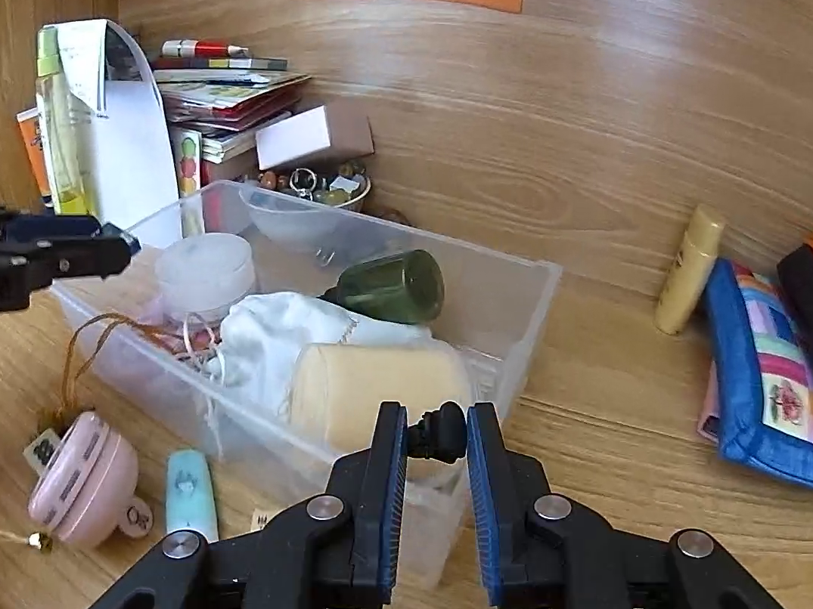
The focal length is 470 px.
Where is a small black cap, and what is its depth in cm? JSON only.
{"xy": [437, 433], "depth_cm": 12.2}
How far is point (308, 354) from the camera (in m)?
0.18
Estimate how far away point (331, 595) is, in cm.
6.2
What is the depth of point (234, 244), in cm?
27.1
